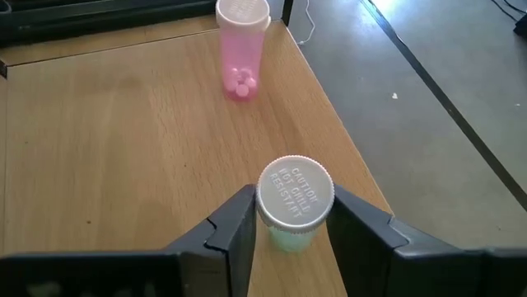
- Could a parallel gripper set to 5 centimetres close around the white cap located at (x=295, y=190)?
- yes
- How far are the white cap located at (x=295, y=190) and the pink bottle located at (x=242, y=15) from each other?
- Roughly 8.8 centimetres.
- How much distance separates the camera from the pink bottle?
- It's roughly 12.6 centimetres from the lens.
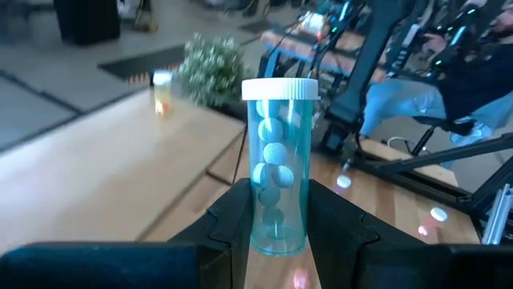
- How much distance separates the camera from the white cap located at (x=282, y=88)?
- It's roughly 8.5 centimetres from the lens.
